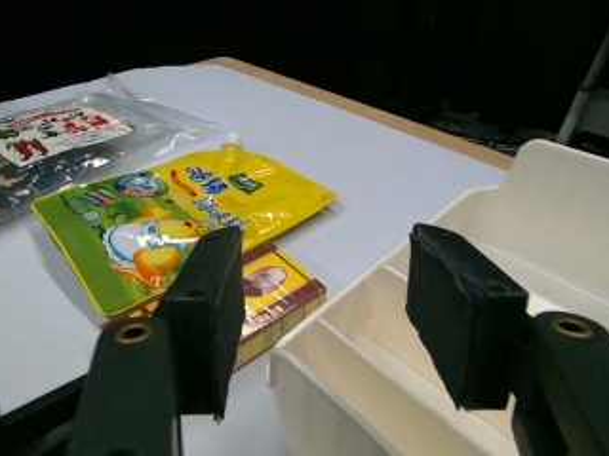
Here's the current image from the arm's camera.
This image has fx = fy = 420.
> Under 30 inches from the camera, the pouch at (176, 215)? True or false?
true
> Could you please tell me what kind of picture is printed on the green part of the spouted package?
It shows a cartoon duck-like character in yellow, orange and white.
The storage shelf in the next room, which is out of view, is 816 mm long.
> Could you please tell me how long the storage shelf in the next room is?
The storage shelf in the next room is 816 mm long.
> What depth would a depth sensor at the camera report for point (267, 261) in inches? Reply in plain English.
10.7 inches, roughly.
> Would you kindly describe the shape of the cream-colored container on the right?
It is an open-topped bin with raised walls and dividers that form separate compartments.
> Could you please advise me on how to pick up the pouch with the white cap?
Grip it gently without squeezing hard, and keep the cap closed so that nothing leaks out.
